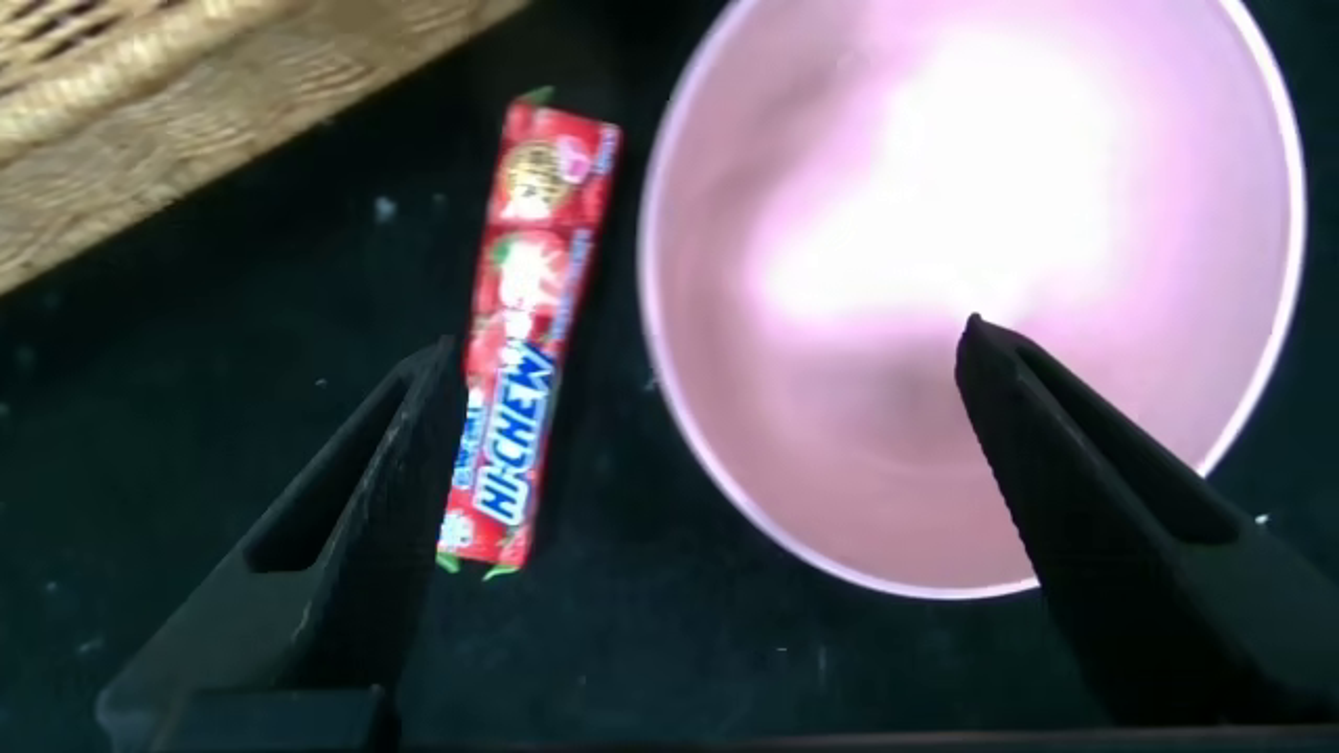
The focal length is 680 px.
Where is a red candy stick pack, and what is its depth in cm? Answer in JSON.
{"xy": [524, 419], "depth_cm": 18.1}
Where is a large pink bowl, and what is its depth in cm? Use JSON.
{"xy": [963, 272], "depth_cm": 19.9}
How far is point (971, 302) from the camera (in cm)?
20.0
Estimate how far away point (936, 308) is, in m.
0.201
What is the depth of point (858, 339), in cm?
20.0
